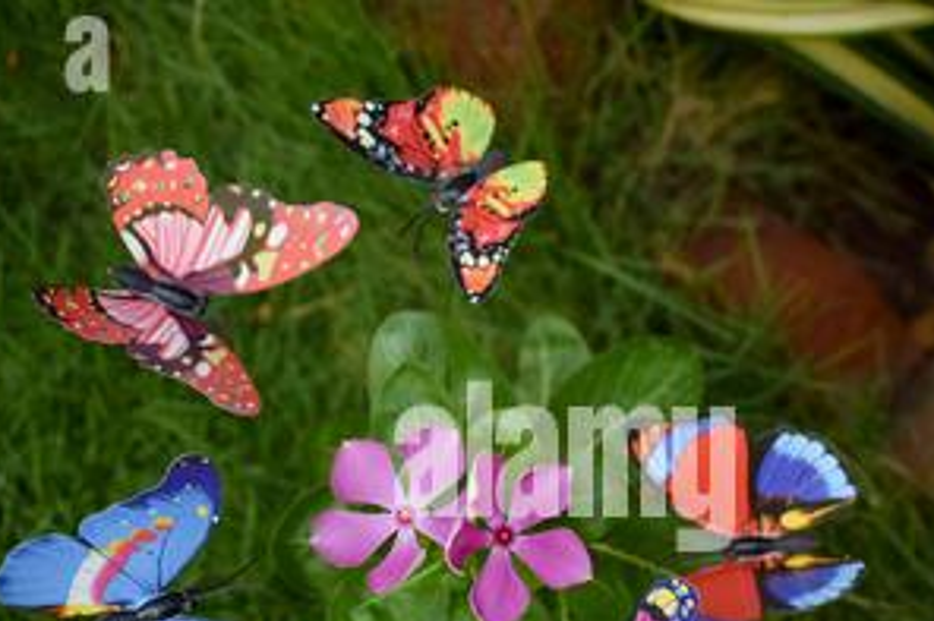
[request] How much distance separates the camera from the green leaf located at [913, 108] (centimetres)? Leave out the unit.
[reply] 113.5
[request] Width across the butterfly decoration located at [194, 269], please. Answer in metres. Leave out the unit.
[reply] 0.098
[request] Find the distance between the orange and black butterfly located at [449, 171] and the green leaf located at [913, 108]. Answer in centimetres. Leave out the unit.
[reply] 23.3
